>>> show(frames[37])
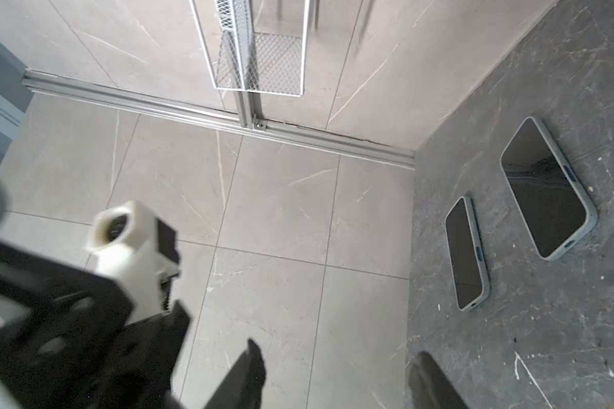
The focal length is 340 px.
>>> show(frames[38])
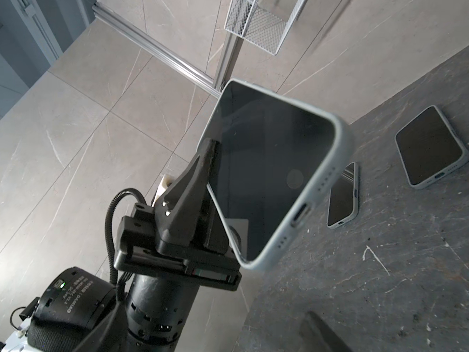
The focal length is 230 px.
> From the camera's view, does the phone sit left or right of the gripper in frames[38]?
right
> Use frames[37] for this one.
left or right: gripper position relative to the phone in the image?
left
